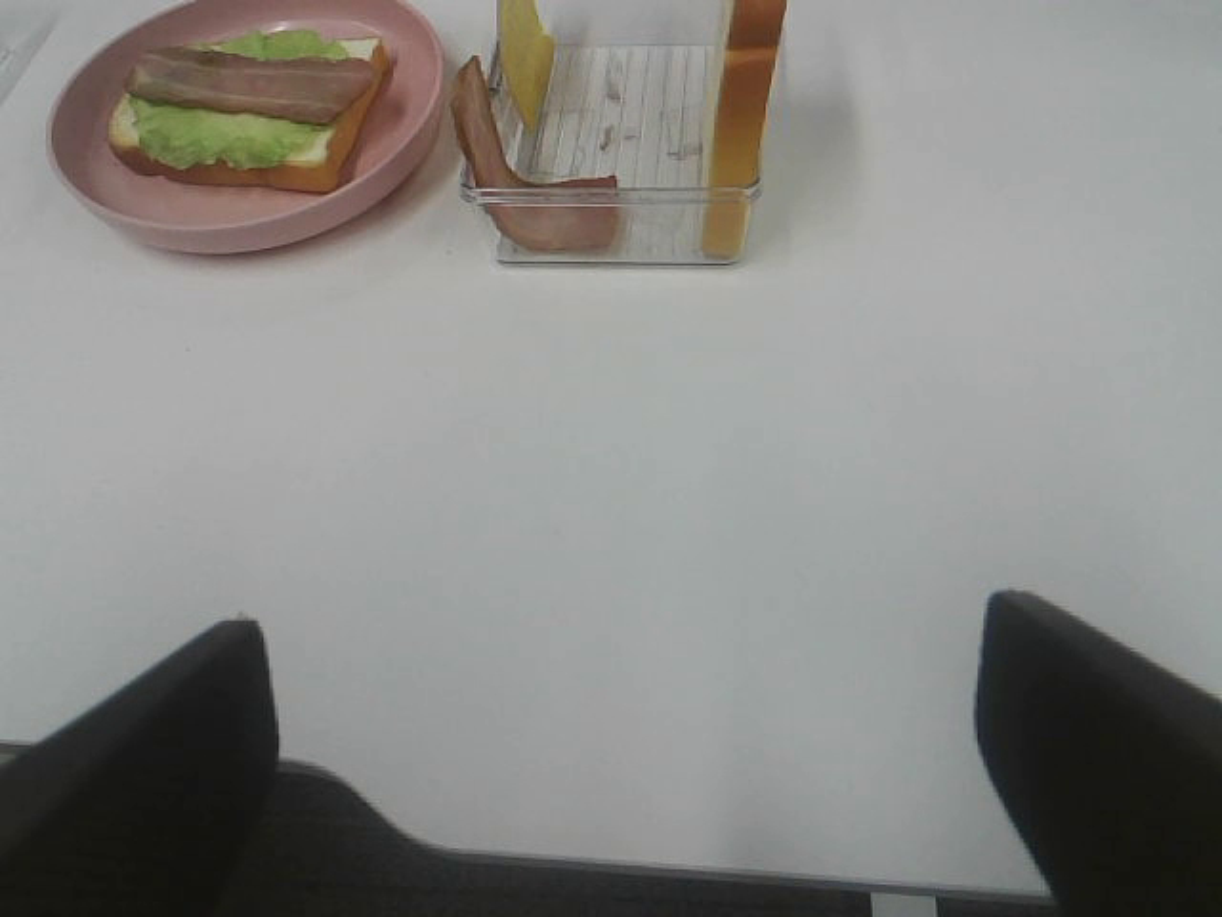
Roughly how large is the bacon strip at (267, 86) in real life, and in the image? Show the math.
Real span ≈ 12.7 cm
Opposite edges: (129, 77), (363, 93)
Apparent span = √((363 − 129)² + (93 − 77)²) = 235 px
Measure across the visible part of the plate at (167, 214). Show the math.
Real span ≈ 19.5 cm
Opposite edges: (48, 127), (438, 127)
Apparent span = 438 − 48 = 390 px
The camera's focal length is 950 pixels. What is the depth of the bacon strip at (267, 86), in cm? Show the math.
Depth = focal length × real span / apparent span = 950 × 12.7 / 235 = 51.3 cm
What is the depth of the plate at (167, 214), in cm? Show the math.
Depth = focal length × real span / apparent span = 950 × 19.5 / 390 = 47.5 cm
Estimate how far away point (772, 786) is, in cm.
31.2
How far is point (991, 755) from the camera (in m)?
0.12
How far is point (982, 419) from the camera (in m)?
0.39
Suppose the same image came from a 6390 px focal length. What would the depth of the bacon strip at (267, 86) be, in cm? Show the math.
Depth = focal length × real span / apparent span = 6390 × 12.7 / 235 = 345.3 cm
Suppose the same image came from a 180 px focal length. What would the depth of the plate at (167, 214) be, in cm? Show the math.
Depth = focal length × real span / apparent span = 180 × 19.5 / 390 = 9.0 cm
